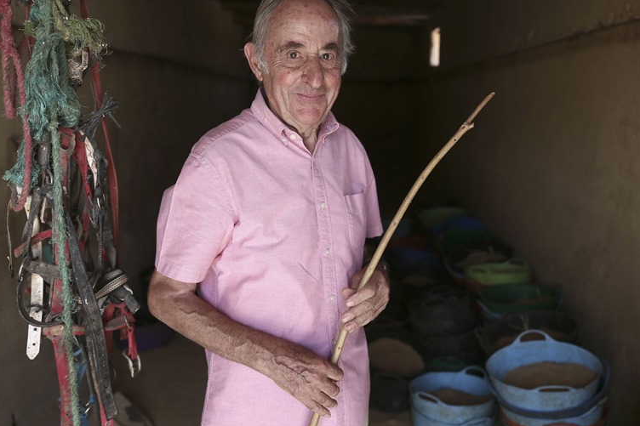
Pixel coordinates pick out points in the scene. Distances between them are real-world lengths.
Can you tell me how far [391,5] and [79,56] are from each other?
301 inches

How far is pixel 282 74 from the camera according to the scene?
4.93 ft

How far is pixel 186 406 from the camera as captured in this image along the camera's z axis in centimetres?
360

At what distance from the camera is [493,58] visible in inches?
216

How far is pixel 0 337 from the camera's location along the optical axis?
115 inches

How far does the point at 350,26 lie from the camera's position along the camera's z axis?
5.45 ft

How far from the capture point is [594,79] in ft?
10.9

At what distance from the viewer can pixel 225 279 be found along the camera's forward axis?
1459 millimetres

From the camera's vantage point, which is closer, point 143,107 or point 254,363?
point 254,363

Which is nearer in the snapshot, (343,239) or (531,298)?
(343,239)

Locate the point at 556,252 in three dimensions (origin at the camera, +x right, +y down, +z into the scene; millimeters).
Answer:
(1622, 275, 3880)

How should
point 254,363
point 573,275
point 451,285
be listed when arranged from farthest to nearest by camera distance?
1. point 451,285
2. point 573,275
3. point 254,363

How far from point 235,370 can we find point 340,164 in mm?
645

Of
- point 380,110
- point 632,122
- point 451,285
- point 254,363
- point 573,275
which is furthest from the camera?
point 380,110

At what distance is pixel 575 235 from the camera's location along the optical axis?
355 cm

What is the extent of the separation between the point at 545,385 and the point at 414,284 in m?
1.78

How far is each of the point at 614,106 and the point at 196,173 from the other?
260 cm

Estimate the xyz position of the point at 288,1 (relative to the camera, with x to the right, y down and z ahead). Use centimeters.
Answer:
(-8, -56, 149)

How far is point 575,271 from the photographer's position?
3.55 m

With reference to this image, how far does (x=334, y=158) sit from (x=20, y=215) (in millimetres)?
2098

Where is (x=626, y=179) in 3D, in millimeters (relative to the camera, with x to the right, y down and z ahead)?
(1602, -173, 2932)

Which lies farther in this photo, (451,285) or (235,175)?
(451,285)

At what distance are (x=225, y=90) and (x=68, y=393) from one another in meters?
7.64
